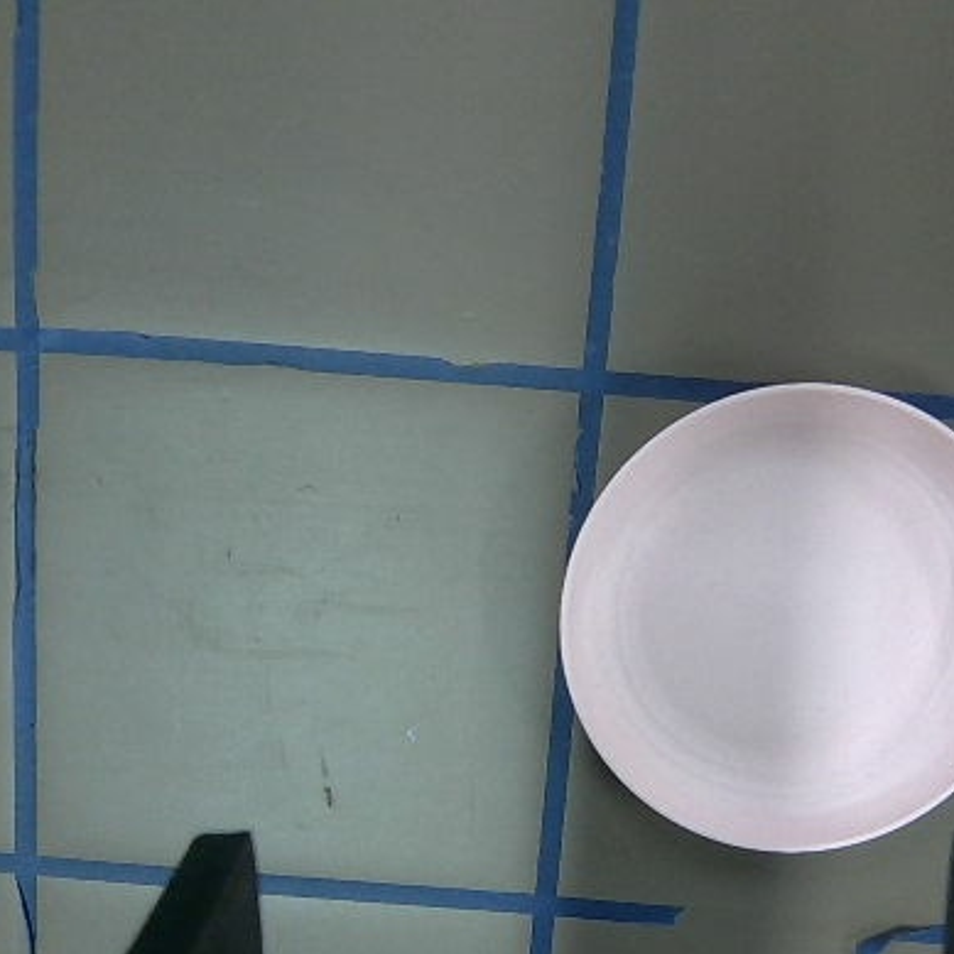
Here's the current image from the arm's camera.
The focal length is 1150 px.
[INFO] fingertip plane to the plate seen at column 800, row 616: 335 mm
[INFO] lateral gap to the plate seen at column 800, row 616: 103 mm right
